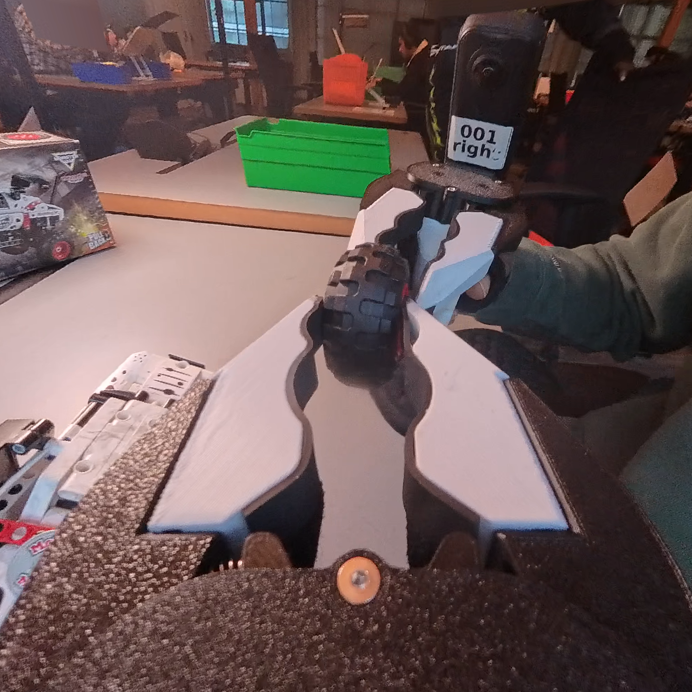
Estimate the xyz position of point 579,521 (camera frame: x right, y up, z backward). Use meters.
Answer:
(0.040, -0.030, -0.062)

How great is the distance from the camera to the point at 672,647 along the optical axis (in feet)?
0.154

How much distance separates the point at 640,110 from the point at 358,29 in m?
5.306

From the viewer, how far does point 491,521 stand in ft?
0.205

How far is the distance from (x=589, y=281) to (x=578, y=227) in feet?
2.588

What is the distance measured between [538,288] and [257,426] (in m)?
0.335

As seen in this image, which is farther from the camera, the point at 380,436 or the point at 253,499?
the point at 380,436

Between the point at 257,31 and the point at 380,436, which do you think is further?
the point at 257,31

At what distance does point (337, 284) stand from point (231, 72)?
4.801m

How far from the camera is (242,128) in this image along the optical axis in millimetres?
751

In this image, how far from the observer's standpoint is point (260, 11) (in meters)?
4.906

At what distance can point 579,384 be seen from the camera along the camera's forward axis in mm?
451

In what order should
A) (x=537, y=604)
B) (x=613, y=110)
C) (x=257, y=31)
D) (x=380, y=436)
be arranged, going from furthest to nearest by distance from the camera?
(x=257, y=31) → (x=613, y=110) → (x=380, y=436) → (x=537, y=604)

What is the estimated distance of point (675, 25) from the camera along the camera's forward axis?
451.0 cm

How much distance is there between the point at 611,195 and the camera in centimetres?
95.1

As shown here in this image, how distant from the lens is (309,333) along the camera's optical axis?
0.399 ft

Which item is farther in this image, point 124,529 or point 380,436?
point 380,436

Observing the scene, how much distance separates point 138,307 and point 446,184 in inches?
15.23

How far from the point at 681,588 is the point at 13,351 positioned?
50.1cm

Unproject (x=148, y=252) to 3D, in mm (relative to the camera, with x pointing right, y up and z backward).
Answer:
(-291, 139, -577)

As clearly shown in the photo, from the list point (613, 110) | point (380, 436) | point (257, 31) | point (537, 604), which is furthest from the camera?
point (257, 31)

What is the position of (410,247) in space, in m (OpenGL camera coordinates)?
(0.042, 0.064, -0.241)

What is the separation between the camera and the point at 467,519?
6.5 cm
